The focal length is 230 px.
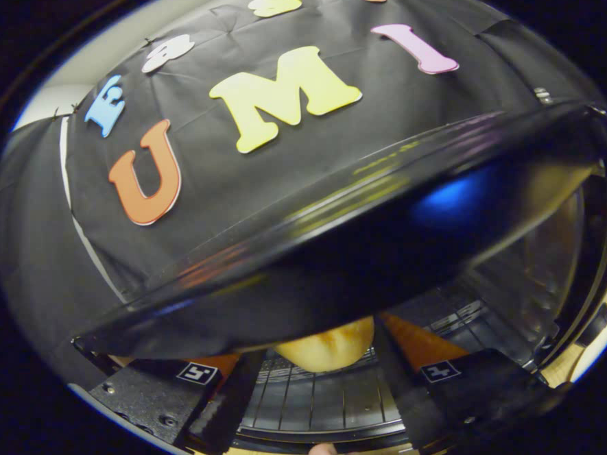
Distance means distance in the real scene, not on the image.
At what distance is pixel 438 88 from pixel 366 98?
0.229 m

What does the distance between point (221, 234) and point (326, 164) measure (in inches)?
12.66

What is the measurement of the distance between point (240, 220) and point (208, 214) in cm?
9.2

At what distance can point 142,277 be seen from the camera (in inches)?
23.13

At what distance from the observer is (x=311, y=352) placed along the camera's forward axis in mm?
106

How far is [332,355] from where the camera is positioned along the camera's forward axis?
0.347ft

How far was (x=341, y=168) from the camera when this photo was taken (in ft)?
1.613

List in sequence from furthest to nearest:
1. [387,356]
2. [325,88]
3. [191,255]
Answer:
[191,255], [325,88], [387,356]

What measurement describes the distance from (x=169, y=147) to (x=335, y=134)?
45.7 centimetres

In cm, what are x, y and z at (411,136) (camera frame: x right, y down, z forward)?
(26.0, -25.4, 45.2)

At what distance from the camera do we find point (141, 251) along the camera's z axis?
1.868 feet

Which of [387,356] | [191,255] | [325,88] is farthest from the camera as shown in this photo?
[191,255]

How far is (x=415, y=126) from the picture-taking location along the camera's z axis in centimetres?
44.5

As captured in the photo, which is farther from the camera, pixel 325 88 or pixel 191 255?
pixel 191 255

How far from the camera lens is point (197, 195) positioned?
52.5 centimetres

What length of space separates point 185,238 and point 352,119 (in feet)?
1.819

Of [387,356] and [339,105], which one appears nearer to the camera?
[387,356]

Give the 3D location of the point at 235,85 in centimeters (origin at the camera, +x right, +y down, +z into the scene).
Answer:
(-19.5, -44.1, 47.3)

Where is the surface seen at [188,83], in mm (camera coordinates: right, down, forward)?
(-361, -499, 469)

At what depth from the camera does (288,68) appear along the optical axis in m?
0.456

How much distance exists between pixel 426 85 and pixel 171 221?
0.826m

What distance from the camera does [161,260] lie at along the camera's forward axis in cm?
56.8

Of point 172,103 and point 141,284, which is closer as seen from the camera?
point 172,103
